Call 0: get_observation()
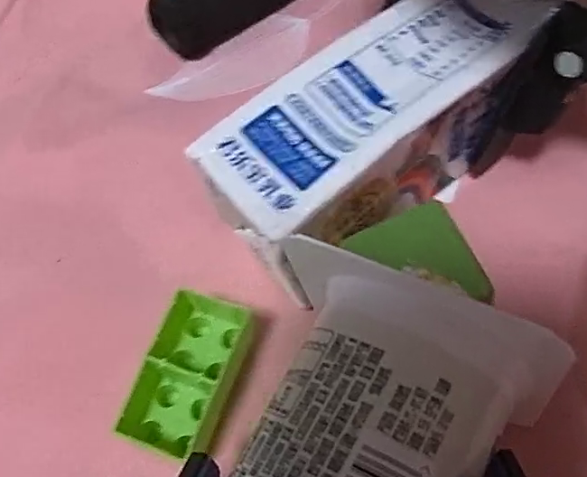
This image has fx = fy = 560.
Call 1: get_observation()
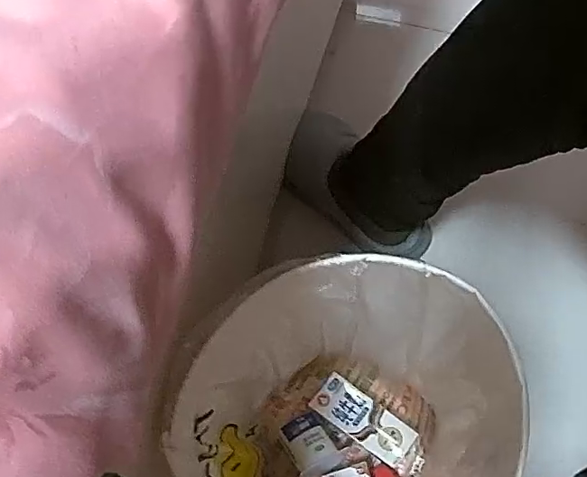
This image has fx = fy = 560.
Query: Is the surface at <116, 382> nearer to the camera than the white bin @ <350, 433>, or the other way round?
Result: The surface at <116, 382>
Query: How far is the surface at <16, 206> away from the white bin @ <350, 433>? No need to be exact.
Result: 50 cm
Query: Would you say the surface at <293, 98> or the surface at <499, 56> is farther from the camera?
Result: The surface at <293, 98>
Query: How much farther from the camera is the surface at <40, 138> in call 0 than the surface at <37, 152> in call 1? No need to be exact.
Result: 7 cm
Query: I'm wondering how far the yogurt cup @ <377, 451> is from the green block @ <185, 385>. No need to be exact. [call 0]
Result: 6 cm
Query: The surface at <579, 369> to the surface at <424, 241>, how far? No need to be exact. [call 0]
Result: 5 cm
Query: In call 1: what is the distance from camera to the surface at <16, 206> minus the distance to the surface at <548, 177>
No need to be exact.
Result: -61 cm
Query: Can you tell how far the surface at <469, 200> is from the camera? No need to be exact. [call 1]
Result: 73 cm
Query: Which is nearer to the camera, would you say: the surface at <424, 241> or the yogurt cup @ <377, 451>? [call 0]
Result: The yogurt cup @ <377, 451>
